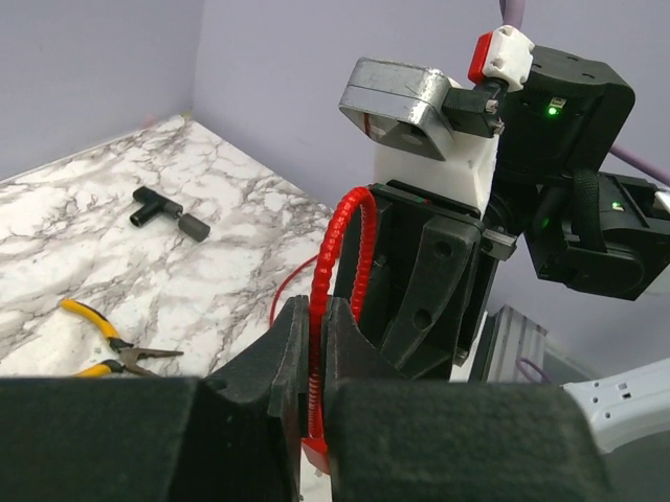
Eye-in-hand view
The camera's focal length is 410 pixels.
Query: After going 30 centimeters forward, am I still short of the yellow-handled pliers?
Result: No.
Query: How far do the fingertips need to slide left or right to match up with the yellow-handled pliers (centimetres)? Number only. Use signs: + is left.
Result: 23.0
